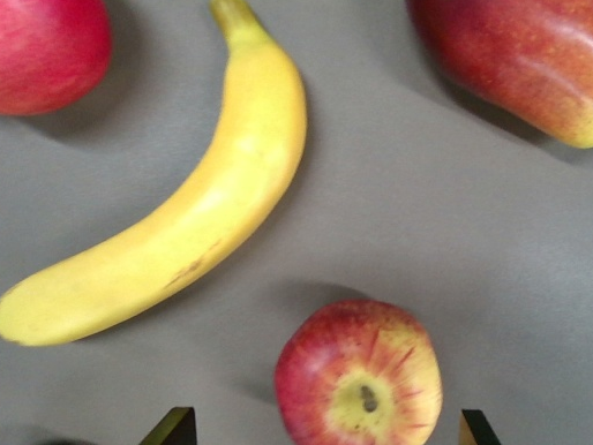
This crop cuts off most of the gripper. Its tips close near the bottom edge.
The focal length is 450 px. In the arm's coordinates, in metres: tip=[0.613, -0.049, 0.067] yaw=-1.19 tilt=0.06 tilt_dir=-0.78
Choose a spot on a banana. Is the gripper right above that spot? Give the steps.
Banana: pixel (102, 286)
Where the gripper would land: (327, 423)
Offset right in the picture ≈ -0.097 m
Offset up in the picture ≈ 0.053 m
Picture right, in the arm's axes = (cos(yaw), sin(yaw)) = (cos(-1.19), sin(-1.19)) = (0.372, -0.928)
Picture up, in the arm's axes = (-sin(yaw), cos(yaw)) = (0.928, 0.372)
Move = offset right * picture right + offset up * picture up = -0.097 * (0.372, -0.928) + 0.053 * (0.928, 0.372) = (0.013, 0.110) m
Target = tip + move = (0.613, -0.049) + (0.013, 0.110) = (0.626, 0.061) m
Length of the move = sqrt(0.013^2 + 0.110^2) = 0.111 m
Lined up (within 0.02 m)? 0.111 >= 0.02, so no
